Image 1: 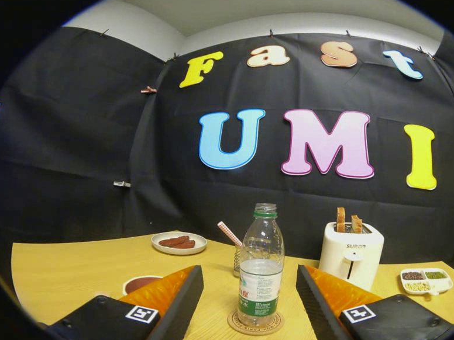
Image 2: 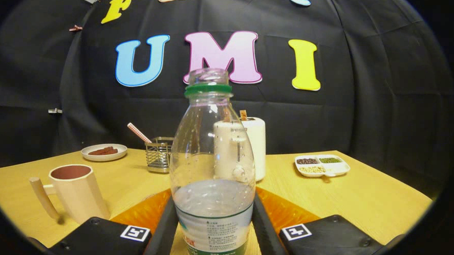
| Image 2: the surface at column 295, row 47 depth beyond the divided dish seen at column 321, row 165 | 10.5 inches |
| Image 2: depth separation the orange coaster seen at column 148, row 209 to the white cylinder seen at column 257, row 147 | 10.1 inches |
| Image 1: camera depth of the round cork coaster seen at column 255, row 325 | 7.4 inches |
